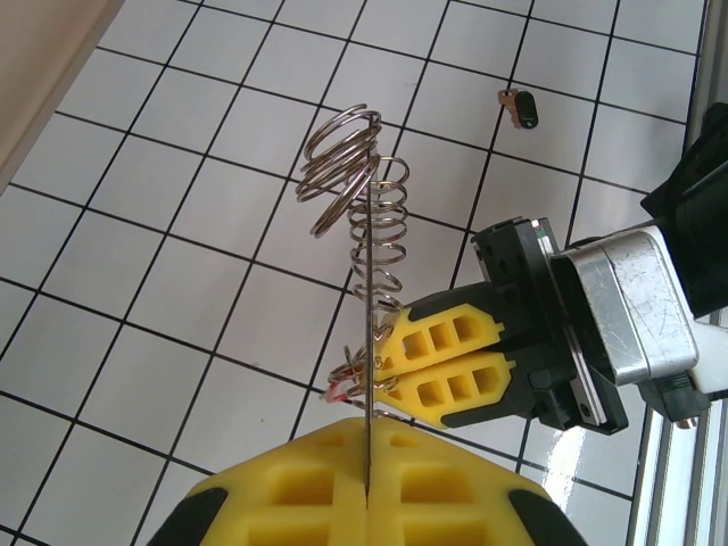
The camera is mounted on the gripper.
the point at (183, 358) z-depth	43.5 cm
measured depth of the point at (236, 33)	55.4 cm
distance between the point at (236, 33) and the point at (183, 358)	40.0 cm
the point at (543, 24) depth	54.6 cm
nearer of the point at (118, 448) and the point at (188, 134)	the point at (118, 448)
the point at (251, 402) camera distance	42.1 cm
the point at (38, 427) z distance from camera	41.9 cm
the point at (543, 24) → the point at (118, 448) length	66.0 cm
